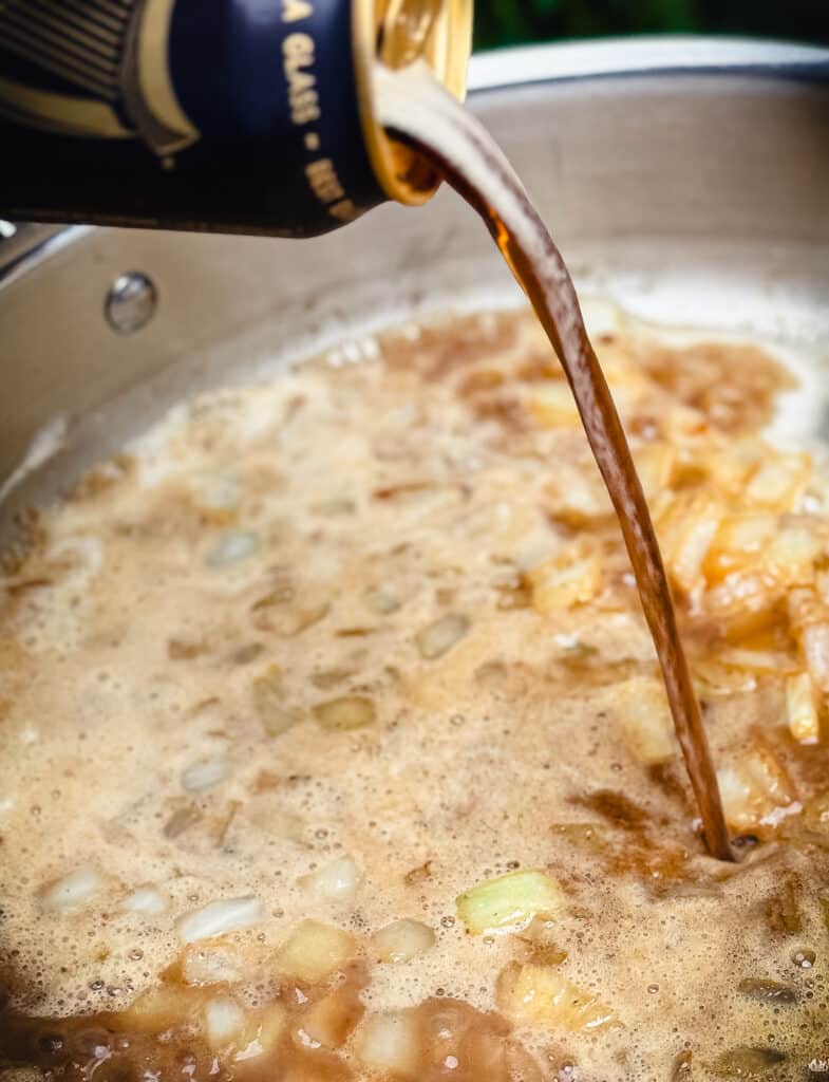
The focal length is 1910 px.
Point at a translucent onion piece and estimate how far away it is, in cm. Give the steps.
Pixel: (549, 1000)
Endpoints: (498, 983), (616, 1023)
Apparent size = √((616 − 498)² + (1023 − 983)²) = 125 px
Real size ≈ 1.9 cm
Distance = focal length × real size ÷ apparent size = 1910 × 1.9 ÷ 125 = 29.0 cm
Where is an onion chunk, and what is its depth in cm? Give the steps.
Pixel: (509, 901)
Endpoints: (458, 913), (560, 889)
Apparent size = √((560 − 458)² + (913 − 889)²) = 105 px
Real size ≈ 1.7 cm
Distance = focal length × real size ÷ apparent size = 1910 × 1.7 ÷ 105 = 30.9 cm
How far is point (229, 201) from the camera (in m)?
0.27
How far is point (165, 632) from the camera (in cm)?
36.9
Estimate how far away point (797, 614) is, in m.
0.35
